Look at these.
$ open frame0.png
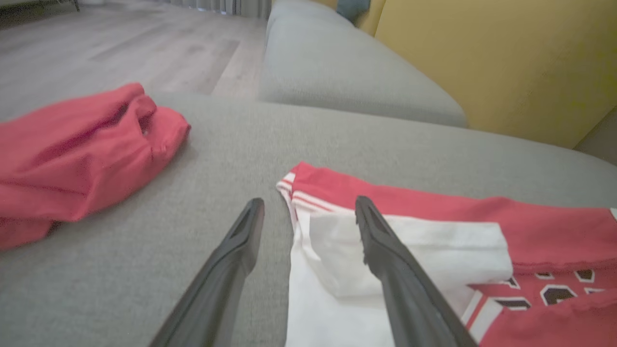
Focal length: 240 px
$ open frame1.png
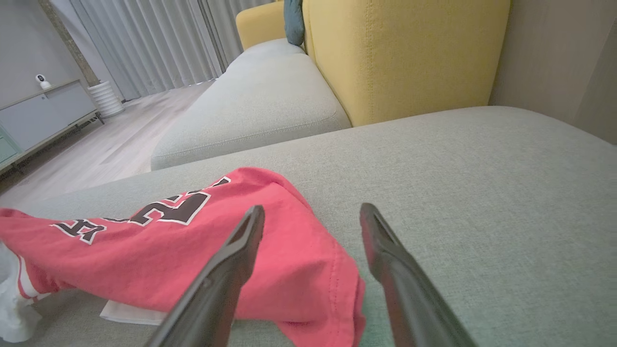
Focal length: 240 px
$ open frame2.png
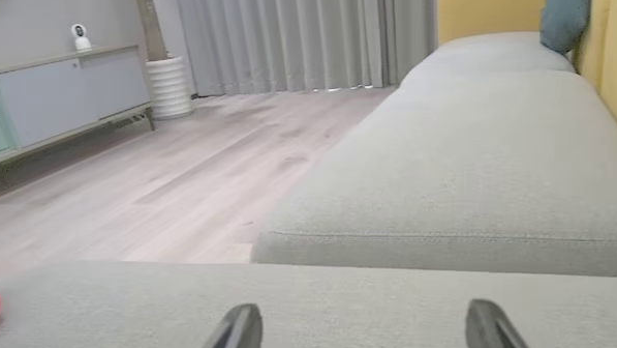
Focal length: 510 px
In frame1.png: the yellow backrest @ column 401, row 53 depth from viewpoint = 0.460 metres
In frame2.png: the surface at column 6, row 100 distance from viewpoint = 2.419 metres
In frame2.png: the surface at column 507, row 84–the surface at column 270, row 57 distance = 3.018 metres
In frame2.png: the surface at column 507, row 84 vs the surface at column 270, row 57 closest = The surface at column 507, row 84
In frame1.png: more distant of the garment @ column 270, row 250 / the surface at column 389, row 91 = The surface at column 389, row 91
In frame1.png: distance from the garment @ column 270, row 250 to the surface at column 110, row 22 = 4.369 metres
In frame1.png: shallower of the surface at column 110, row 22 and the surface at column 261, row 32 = The surface at column 261, row 32
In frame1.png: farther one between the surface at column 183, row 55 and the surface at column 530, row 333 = The surface at column 183, row 55
